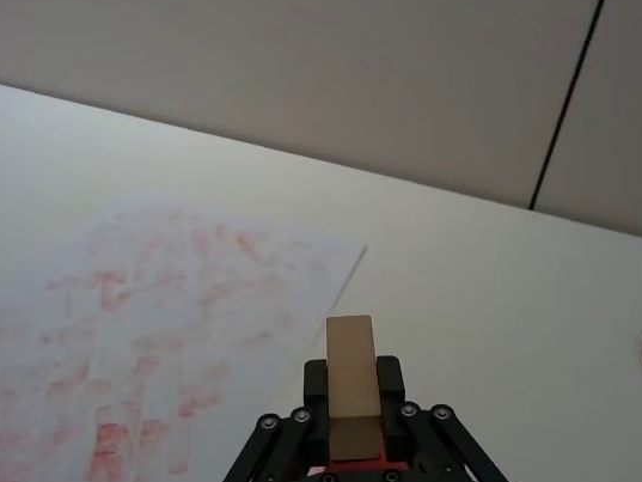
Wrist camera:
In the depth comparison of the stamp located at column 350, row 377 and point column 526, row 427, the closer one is the stamp located at column 350, row 377.
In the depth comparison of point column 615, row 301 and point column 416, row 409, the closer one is point column 416, row 409.
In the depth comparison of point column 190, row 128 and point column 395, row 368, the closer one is point column 395, row 368.
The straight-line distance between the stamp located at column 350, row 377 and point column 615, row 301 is 25 cm.
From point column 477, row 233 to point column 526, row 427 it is 18 cm.
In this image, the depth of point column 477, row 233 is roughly 38 cm.
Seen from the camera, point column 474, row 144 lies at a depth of 41 cm.
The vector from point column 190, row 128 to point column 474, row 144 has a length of 31 cm.
